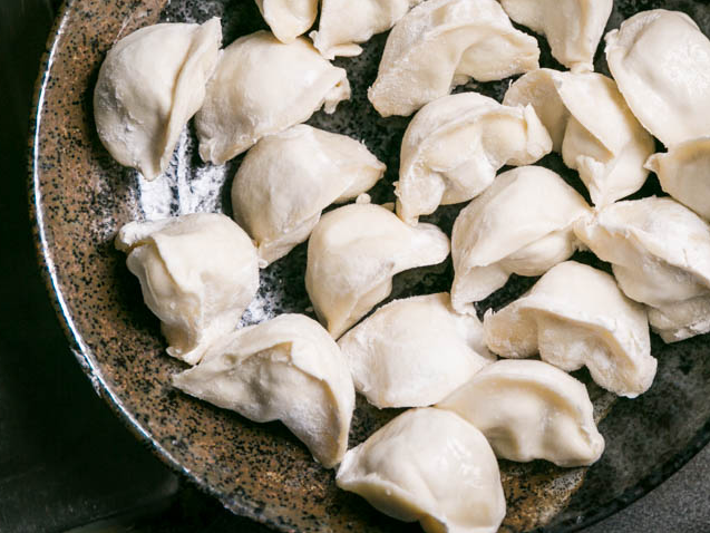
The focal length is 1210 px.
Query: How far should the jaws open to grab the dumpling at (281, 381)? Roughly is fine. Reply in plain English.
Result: Around 4 cm, I'd say.
